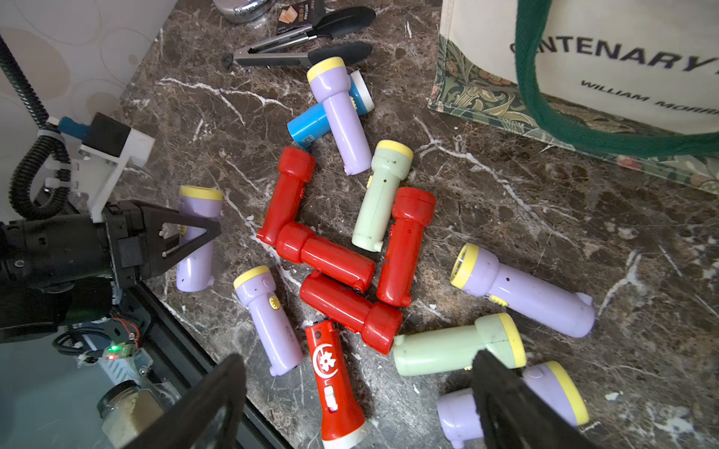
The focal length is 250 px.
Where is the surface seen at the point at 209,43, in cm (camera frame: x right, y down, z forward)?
(-26.9, -30.2, 45.4)

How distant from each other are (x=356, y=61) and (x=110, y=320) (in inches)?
20.57

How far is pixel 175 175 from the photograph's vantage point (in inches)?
16.67

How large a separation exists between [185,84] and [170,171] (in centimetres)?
15.5

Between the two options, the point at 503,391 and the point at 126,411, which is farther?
the point at 126,411

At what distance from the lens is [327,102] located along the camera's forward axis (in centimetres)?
29.1

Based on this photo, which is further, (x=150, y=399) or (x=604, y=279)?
(x=150, y=399)

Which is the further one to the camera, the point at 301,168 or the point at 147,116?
the point at 147,116

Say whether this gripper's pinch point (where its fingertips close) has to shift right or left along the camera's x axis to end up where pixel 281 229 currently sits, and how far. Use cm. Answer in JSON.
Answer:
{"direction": "left", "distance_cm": 9.8}

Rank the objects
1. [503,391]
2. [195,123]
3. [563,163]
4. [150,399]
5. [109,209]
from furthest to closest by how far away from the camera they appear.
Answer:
[195,123]
[150,399]
[563,163]
[109,209]
[503,391]

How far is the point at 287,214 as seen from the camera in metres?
0.324

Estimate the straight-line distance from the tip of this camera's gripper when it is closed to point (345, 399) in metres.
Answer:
0.211

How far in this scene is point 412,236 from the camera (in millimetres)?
273

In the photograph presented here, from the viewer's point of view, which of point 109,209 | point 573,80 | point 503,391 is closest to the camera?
point 503,391

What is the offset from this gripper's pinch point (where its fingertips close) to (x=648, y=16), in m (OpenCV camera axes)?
(0.119, -0.130, 0.008)

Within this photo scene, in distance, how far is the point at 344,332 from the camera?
0.310 metres

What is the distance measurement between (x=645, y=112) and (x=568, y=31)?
0.074m

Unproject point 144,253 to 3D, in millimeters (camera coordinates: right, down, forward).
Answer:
(-211, 28, 248)

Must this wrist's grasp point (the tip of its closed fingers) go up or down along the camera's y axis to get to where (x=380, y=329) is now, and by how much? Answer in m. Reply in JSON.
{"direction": "down", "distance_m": 0.052}

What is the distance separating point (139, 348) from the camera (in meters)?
0.374

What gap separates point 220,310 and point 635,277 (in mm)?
488

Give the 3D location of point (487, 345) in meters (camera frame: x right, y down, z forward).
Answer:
(0.121, 0.107, 0.235)

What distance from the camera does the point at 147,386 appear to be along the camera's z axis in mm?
358

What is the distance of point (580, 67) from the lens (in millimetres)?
146

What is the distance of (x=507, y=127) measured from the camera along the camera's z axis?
296 millimetres

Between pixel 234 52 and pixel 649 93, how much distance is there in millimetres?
521

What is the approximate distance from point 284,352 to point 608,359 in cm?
33.2
